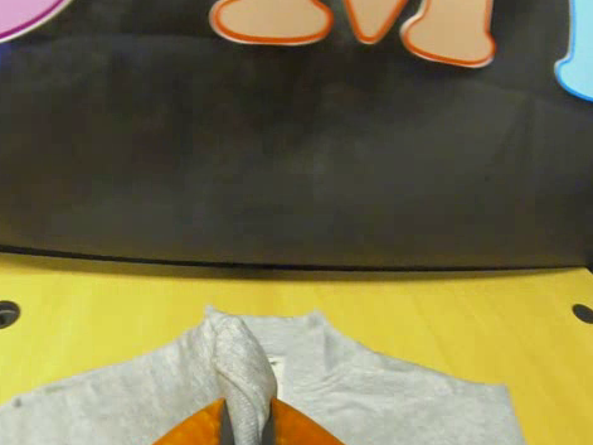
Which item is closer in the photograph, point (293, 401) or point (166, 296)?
point (293, 401)

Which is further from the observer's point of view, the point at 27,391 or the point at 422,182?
the point at 422,182

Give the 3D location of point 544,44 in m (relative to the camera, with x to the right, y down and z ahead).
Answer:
(0.319, -0.250, 0.390)

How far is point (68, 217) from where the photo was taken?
397 millimetres

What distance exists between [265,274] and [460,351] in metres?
0.265

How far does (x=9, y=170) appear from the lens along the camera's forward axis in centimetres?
34.4

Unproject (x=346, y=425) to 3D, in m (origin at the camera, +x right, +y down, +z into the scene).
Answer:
(0.045, 0.186, 0.288)

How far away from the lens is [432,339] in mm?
430

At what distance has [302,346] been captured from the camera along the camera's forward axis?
377 mm

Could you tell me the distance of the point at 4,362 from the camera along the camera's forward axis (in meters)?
0.294

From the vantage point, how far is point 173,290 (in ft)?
1.462

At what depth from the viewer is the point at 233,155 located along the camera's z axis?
1.279 feet

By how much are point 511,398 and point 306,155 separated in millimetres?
372

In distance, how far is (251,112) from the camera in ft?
1.202

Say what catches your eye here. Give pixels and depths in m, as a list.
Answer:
- garment [417, 427]: 0.297 m
- grey sleeve [238, 361]: 0.139 m

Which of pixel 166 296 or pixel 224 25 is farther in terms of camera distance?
pixel 166 296

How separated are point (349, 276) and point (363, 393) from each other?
224mm

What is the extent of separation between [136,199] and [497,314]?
0.479m
